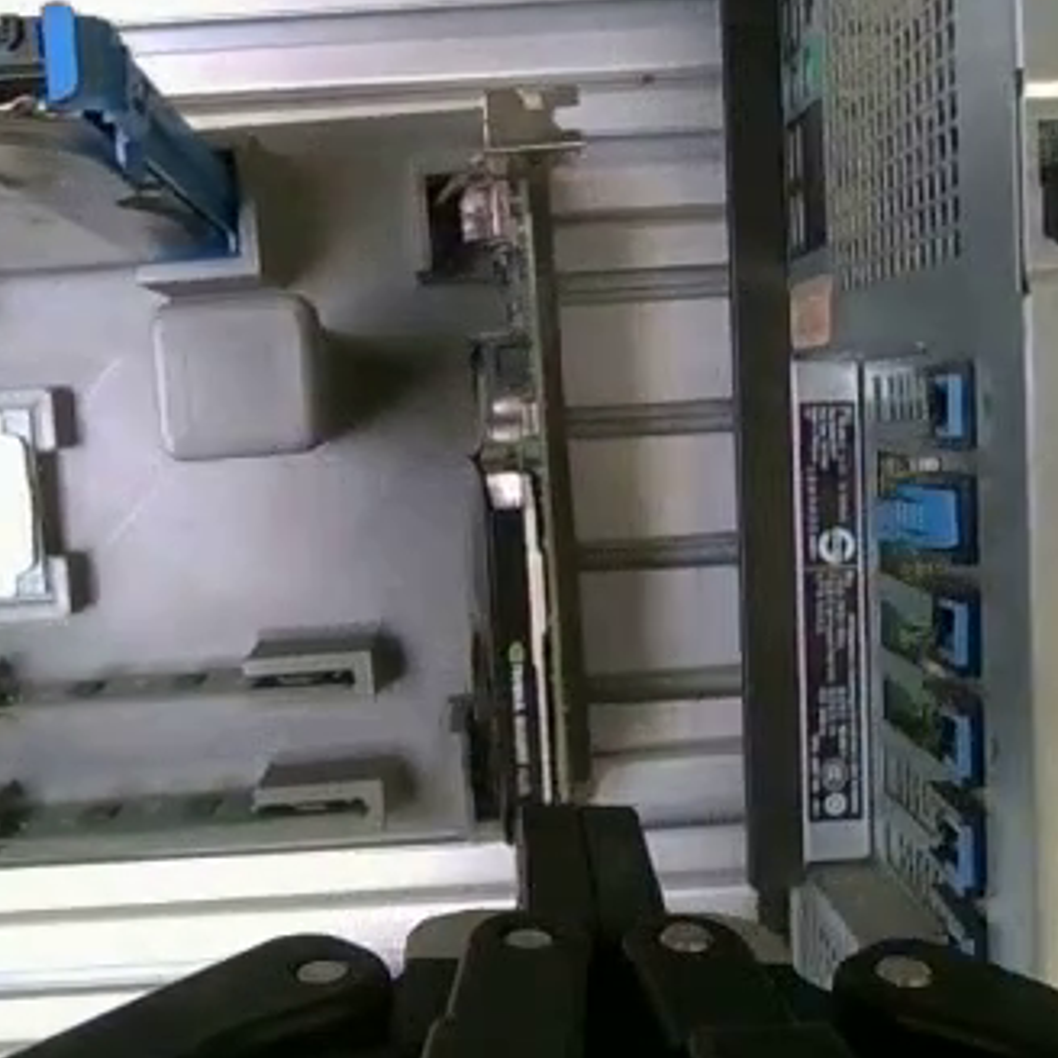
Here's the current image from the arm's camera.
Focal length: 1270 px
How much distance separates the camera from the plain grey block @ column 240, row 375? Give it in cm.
22.6 cm

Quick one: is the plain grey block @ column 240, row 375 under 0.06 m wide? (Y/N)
Y

